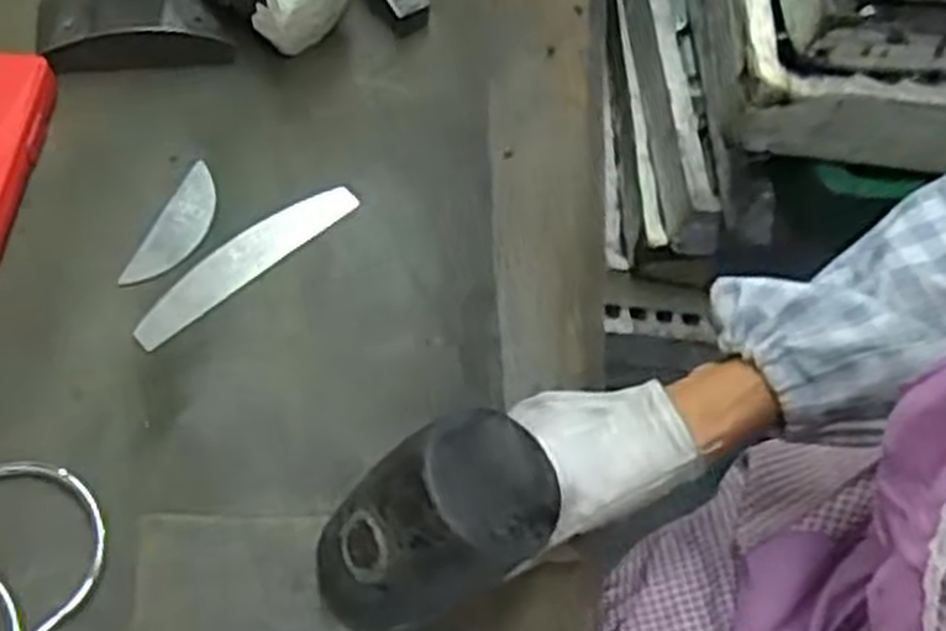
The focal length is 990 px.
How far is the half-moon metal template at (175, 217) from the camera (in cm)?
59.7
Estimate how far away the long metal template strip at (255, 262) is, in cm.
58.6
